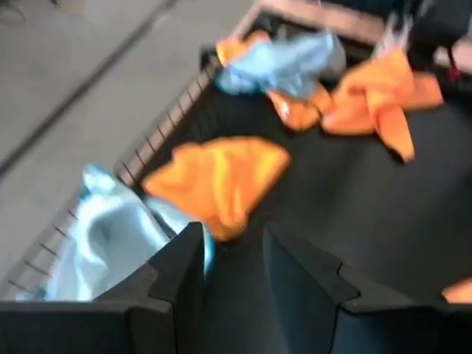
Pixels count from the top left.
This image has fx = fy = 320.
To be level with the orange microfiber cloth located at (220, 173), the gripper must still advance 42.3 cm.
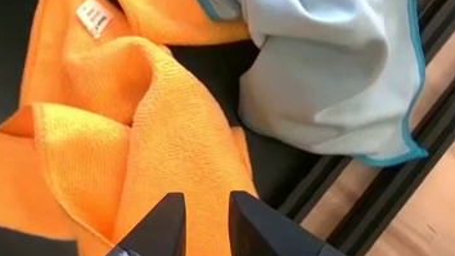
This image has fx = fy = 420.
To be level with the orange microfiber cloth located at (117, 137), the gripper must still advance 12.6 cm.
